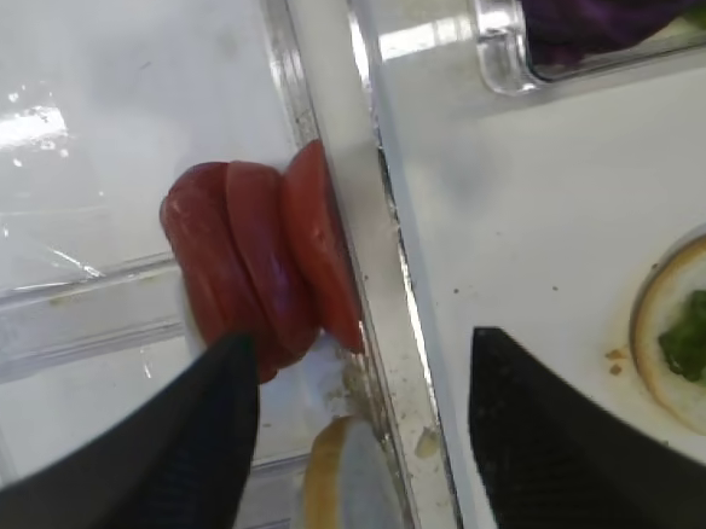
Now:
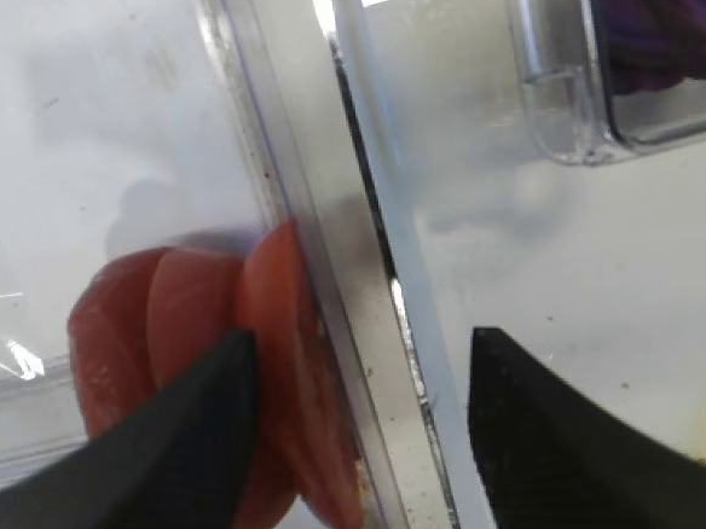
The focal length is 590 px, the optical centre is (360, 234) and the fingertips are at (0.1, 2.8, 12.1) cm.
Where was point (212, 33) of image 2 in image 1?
[265, 19]
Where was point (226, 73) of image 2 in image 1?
[273, 47]
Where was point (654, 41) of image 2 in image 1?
[558, 24]
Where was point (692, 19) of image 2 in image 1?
[581, 10]
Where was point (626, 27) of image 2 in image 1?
[540, 15]
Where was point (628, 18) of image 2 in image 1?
[540, 9]
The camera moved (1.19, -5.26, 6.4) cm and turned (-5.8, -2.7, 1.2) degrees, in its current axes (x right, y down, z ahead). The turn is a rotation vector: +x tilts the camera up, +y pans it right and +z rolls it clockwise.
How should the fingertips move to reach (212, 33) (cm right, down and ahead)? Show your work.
Match in image 1: (265, 19)
Lens distortion: small
Without the rotation = (265, 19) rotated by (5.8, 2.7, -1.2) degrees = (285, -48)
Shift in y = -48 - 33 = -81 px
Pixels from centre = -48 - 234 = -282 px
Depth = (focal length * move down - pixels from centre * move ahead) / shift = (590 * (-5.26) - (-282) * 6.4) / (-81) = (-3103.4 - (-1804.8)) / (-81) = -1298.6 / (-81) = 16.0 cm
Right of the camera = (x - centre x) * depth / focal length = (212 - 360) * 16.0 / 590 = -4.0 cm
Down from the camera = (y - centre y) * depth / focal length = (33 - 234) * 16.0 / 590 = -5.5 cm
Offset = (right, down, depth) - fingertips = (-4.0, -5.5, 16.0) - (0.1, 2.8, 12.1) = (-4.1, -8.3, 3.9) cm
Would the fingertips close on that exact spot? no
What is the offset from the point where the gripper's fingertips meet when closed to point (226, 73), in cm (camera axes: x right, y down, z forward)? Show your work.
Match in image 1: (273, 47)
Lens distortion: small
Without the rotation = (273, 47) rotated by (5.8, 2.7, -1.2) degrees = (294, -18)
Shift in y = -18 - 73 = -91 px
Pixels from centre = -18 - 234 = -252 px
Depth = (focal length * move down - pixels from centre * move ahead) / shift = (590 * (-5.26) - (-252) * 6.4) / (-91) = (-3103.4 - (-1612.8)) / (-91) = -1490.6 / (-91) = 16.4 cm
Right of the camera = (x - centre x) * depth / focal length = (226 - 360) * 16.4 / 590 = -3.7 cm
Down from the camera = (y - centre y) * depth / focal length = (73 - 234) * 16.4 / 590 = -4.5 cm
Offset = (right, down, depth) - fingertips = (-3.7, -4.5, 16.4) - (0.1, 2.8, 12.1) = (-3.8, -7.3, 4.3) cm
Would the fingertips close on that exact spot? no
